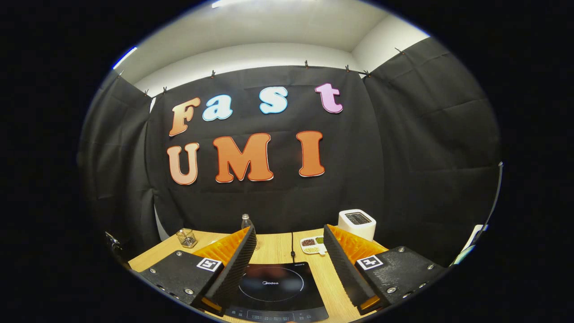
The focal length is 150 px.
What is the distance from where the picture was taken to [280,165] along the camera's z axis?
793mm

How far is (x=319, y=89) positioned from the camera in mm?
853

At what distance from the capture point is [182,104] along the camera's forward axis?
2.415 feet

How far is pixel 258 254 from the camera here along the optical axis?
0.496m

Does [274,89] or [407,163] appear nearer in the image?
[407,163]

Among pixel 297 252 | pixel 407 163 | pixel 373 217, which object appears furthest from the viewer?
pixel 373 217

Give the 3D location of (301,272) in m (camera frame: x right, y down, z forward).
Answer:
(0.042, 0.386, 0.334)

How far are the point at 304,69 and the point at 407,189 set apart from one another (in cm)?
119.7

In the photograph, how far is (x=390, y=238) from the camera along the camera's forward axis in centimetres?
67.3

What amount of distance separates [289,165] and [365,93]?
89.3cm

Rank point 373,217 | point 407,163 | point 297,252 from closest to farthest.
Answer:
1. point 297,252
2. point 407,163
3. point 373,217

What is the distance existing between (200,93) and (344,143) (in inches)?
42.60

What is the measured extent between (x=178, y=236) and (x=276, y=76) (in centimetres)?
127.4

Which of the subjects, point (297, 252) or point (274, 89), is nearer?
point (297, 252)

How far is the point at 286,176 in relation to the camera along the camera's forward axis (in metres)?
0.791

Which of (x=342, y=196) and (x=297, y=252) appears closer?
(x=297, y=252)

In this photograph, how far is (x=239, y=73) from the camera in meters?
0.834

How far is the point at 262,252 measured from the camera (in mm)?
511

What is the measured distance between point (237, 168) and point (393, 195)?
39.46 inches

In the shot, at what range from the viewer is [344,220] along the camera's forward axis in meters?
0.500

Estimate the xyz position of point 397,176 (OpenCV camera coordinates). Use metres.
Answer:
(0.703, 0.081, 0.728)

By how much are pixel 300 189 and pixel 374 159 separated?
0.543 metres

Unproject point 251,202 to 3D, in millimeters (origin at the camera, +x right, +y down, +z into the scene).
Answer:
(-208, 241, 769)
